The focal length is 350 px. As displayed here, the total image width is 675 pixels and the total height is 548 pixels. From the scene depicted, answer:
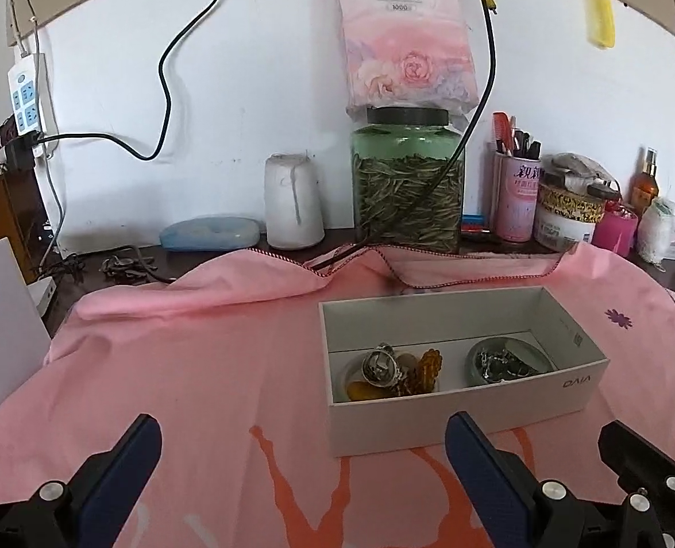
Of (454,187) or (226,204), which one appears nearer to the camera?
(454,187)

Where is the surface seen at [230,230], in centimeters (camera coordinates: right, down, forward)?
(-14.3, -6.1, 46.0)

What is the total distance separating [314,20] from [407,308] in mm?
377

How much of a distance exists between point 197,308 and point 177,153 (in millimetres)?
268

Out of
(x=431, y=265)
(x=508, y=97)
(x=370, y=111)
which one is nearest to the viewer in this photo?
(x=370, y=111)

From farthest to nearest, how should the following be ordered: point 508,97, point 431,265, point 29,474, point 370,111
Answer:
point 508,97, point 431,265, point 370,111, point 29,474

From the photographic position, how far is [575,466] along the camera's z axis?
157mm

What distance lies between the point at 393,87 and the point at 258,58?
203 millimetres

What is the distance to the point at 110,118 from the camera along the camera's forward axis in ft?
1.347

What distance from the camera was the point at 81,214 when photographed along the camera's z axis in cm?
48.2

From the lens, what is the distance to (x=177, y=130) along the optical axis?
1.417 ft

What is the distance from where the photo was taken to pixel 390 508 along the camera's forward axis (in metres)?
0.152

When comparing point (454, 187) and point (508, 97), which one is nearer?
point (454, 187)

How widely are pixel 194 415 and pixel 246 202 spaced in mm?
342

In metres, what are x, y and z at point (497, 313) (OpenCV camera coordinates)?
(0.128, 0.028, 0.261)

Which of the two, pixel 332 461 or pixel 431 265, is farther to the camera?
pixel 431 265

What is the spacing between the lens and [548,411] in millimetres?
186

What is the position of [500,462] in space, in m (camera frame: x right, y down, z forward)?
(0.043, 0.046, 0.074)

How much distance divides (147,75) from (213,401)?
0.444 metres

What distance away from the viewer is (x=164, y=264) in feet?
1.451

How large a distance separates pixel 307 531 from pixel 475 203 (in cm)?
47.2

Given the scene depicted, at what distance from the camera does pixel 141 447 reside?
0.079 metres

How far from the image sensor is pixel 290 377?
0.241m
